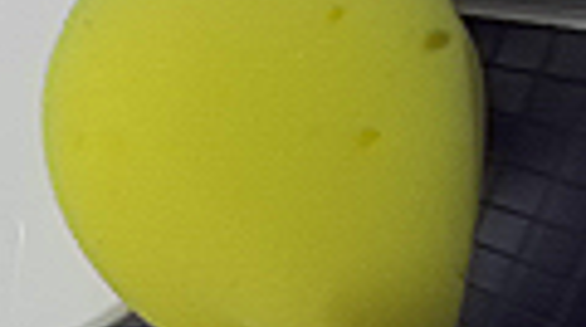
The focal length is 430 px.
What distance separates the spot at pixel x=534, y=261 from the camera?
Its depth is about 20.3 inches.
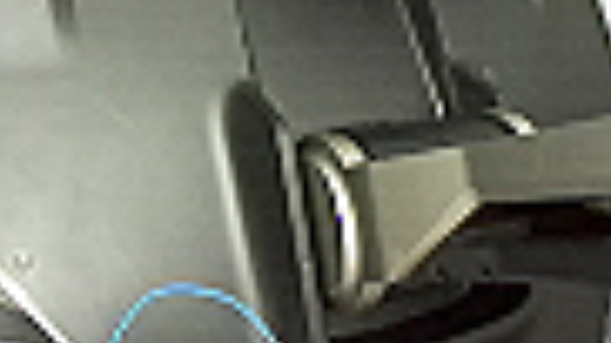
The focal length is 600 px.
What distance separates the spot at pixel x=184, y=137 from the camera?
Its depth is about 17.1 inches.
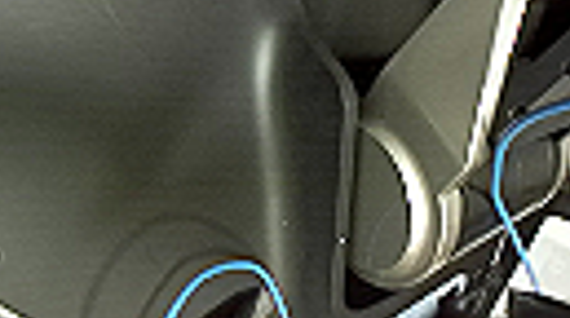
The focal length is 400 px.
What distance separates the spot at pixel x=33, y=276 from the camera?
Its depth is about 7.5 inches.
